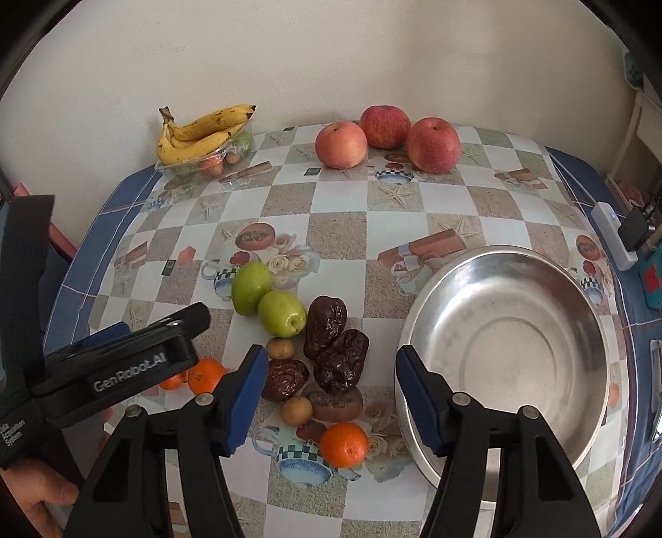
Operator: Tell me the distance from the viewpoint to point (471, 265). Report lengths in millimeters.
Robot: 204
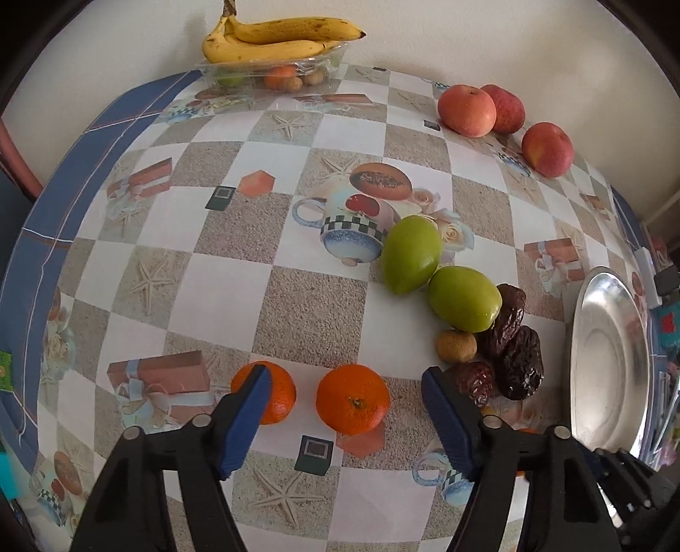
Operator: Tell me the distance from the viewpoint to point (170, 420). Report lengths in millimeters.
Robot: 133
